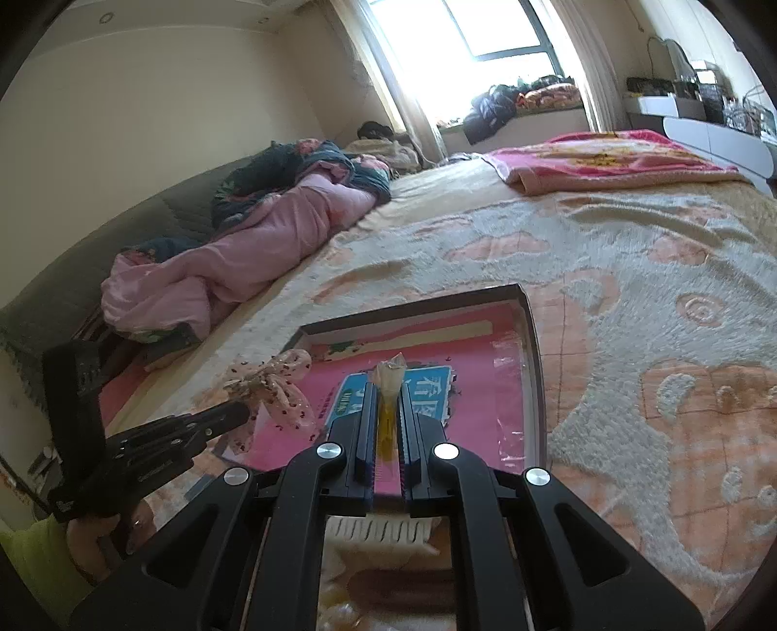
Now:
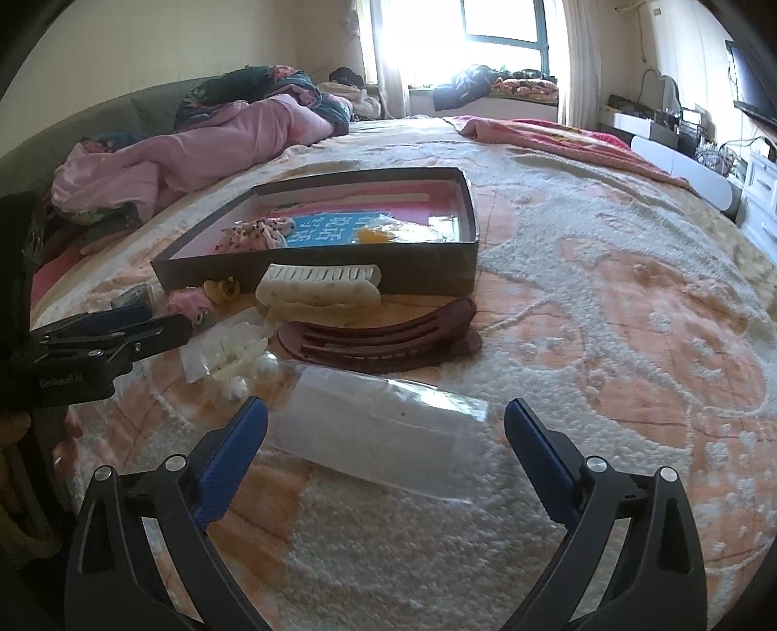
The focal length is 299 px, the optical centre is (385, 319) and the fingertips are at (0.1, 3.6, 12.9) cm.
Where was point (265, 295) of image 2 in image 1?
[330, 548]
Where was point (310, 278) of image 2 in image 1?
[370, 535]
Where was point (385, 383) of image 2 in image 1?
out of view
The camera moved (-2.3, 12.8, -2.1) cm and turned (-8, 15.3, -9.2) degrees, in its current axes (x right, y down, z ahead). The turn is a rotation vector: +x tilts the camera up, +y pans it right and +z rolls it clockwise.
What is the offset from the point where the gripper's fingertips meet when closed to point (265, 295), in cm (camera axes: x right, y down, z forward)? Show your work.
Same point in image 1: (330, 548)
Lens distortion: too large to triangulate
Depth ≈ 16.8 cm
Right of the camera ≈ -7.2 cm
Down from the camera ≈ -1.4 cm
From the fingertips = (right, down, depth) - fingertips = (-7.2, -1.4, 16.8) - (0.1, 3.6, 12.9) = (-7.3, -5.0, 3.9) cm
If I closed now, would that point be between the fingertips? no
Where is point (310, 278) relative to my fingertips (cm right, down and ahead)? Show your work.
Same point in image 1: (370, 535)
Lens distortion: too large to triangulate
Depth ≈ 17.1 cm
Right of the camera = (x - centre x) * depth / focal length = (310 - 385) * 17.1 / 299 = -4.3 cm
Down from the camera = (y - centre y) * depth / focal length = (278 - 319) * 17.1 / 299 = -2.3 cm
From the fingertips = (right, down, depth) - fingertips = (-4.3, -2.3, 17.1) - (0.1, 3.6, 12.9) = (-4.4, -5.9, 4.2) cm
If I closed now, would that point be between the fingertips? no
